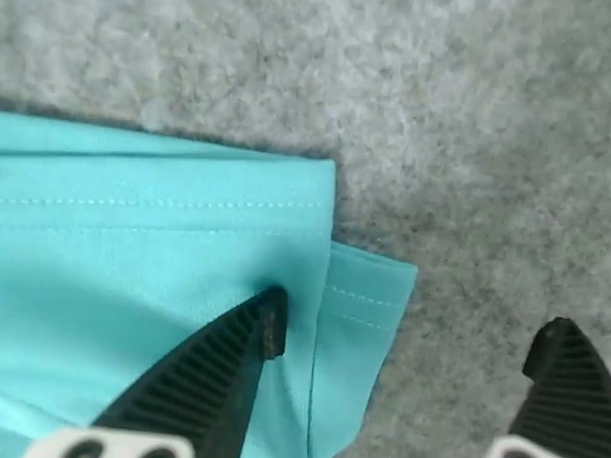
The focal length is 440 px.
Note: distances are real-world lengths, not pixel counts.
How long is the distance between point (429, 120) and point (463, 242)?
1.27 inches

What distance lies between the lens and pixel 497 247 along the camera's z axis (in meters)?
0.11

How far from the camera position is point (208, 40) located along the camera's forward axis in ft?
0.31

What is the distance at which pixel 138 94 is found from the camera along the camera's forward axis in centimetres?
9.8

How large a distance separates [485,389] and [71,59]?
13.2cm

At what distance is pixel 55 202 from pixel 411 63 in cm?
9.3

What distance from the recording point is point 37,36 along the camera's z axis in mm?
92

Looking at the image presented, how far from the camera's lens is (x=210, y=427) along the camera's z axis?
0.08 metres

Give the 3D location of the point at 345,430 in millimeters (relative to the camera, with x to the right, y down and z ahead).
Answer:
(12, 60, 130)

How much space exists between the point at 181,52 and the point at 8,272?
75 mm

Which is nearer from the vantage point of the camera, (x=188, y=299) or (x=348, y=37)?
(x=348, y=37)

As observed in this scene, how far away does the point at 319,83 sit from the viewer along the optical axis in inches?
3.85

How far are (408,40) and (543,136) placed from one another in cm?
4.0

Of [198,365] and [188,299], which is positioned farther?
[188,299]

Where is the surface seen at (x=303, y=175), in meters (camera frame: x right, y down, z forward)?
(0.000, -0.013, 0.106)

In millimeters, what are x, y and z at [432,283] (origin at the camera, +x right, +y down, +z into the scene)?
(33, 14, 115)

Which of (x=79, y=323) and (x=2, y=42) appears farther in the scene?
(x=79, y=323)

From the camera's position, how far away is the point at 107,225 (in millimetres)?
113

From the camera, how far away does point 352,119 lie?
0.10m

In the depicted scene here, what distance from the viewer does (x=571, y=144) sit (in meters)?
0.10
